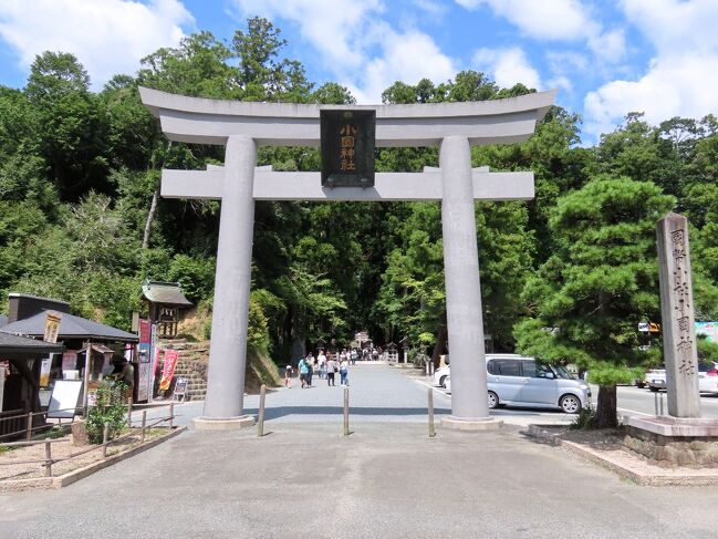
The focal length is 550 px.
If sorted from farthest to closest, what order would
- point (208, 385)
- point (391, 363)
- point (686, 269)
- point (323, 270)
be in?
point (391, 363)
point (323, 270)
point (208, 385)
point (686, 269)

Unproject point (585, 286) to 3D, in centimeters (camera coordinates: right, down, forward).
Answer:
(410, 30, 986)

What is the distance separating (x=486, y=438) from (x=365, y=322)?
53.1m

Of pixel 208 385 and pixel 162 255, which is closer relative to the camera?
pixel 208 385

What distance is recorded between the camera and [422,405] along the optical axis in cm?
1803

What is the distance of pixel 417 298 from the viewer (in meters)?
39.0

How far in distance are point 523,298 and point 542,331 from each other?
1045 mm

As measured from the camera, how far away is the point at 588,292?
406 inches

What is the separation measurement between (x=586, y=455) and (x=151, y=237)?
31.7 meters

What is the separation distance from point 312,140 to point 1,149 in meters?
34.5

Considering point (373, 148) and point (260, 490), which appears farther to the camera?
point (373, 148)

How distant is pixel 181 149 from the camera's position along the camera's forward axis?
114 feet

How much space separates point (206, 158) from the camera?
3542 centimetres

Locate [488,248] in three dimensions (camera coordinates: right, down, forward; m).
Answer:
(7.87, -1.28, 33.15)

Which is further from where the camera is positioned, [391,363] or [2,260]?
[391,363]

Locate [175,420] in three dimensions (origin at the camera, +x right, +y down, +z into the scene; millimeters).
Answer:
(-4911, 4023, 14591)

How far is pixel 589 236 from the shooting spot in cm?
1025

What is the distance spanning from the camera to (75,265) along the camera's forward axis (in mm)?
30891

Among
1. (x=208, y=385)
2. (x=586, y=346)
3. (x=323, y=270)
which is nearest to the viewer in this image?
(x=586, y=346)

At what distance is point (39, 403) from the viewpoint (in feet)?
40.1

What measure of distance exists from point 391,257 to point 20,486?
37.8m

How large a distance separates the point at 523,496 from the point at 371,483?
79.9 inches

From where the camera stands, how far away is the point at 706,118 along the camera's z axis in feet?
161
